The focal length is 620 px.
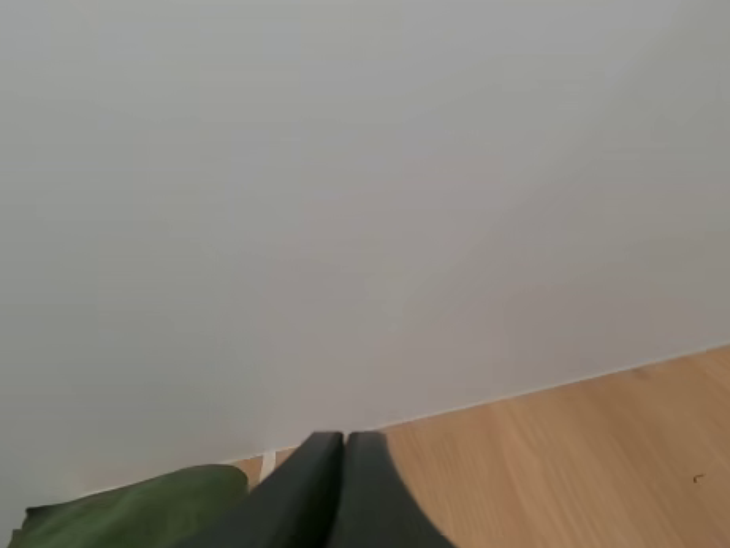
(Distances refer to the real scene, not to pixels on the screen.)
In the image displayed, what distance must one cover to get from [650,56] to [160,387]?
0.46m

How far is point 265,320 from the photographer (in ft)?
1.66

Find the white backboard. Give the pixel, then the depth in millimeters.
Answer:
[403,149], 453 millimeters

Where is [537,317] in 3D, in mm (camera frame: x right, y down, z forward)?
(146, 37, 510)

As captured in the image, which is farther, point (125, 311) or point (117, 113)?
point (125, 311)

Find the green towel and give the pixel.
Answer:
[100,537]

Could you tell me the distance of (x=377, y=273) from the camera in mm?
491

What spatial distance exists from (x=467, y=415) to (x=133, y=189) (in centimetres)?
31.3

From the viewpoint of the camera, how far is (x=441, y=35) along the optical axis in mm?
422

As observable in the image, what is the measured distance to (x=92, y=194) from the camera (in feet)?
1.51

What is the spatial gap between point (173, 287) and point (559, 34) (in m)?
0.34

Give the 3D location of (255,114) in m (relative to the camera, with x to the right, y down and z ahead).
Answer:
(-0.075, -0.110, 0.440)

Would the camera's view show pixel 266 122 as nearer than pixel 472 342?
Yes

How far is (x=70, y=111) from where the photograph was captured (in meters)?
0.43

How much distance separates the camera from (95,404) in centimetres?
53.4

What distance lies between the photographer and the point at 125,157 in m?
0.45

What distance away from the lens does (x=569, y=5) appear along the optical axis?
0.42 metres

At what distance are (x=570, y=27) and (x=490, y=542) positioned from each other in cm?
34.9
